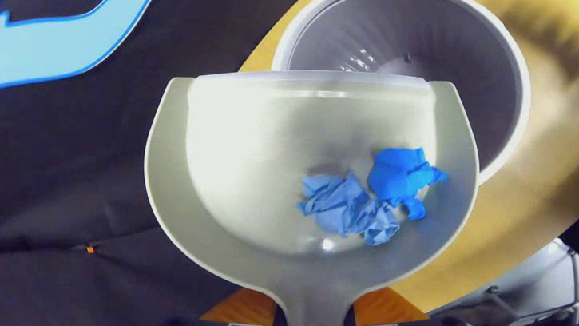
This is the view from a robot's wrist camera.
Depth to the surface at [326, 105], please.
Options: 179 millimetres | 125 millimetres

125 millimetres

Depth to the surface at [199, 137], please.
Options: 138 millimetres | 265 millimetres | 71 millimetres

138 millimetres

Depth to the surface at [391, 84], please.
Options: 57 millimetres | 117 millimetres

117 millimetres

Depth to the surface at [361, 168], please.
Options: 254 millimetres | 957 millimetres | 493 millimetres | 131 millimetres

131 millimetres

Depth to the surface at [165, 140], please.
Options: 124 millimetres | 254 millimetres | 177 millimetres | 86 millimetres

124 millimetres

Depth to the surface at [332, 316], please.
Options: 26 millimetres | 170 millimetres | 49 millimetres | 91 millimetres

91 millimetres

